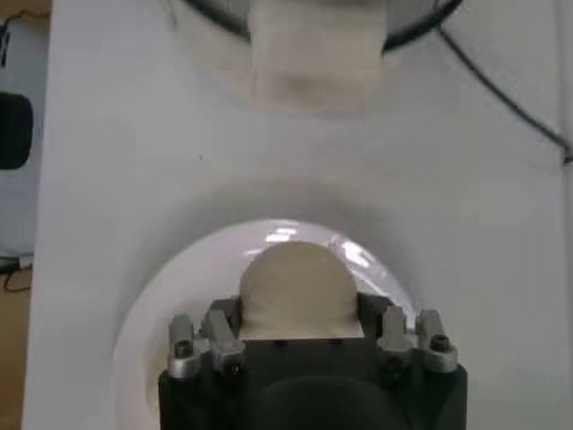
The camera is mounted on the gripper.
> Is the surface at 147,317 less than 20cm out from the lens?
no
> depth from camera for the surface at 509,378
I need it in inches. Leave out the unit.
17.1
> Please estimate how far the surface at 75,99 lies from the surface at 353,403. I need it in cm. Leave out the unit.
41.4
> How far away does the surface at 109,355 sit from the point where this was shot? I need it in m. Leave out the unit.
0.387
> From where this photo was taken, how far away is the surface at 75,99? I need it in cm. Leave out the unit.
41.0
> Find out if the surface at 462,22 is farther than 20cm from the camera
yes
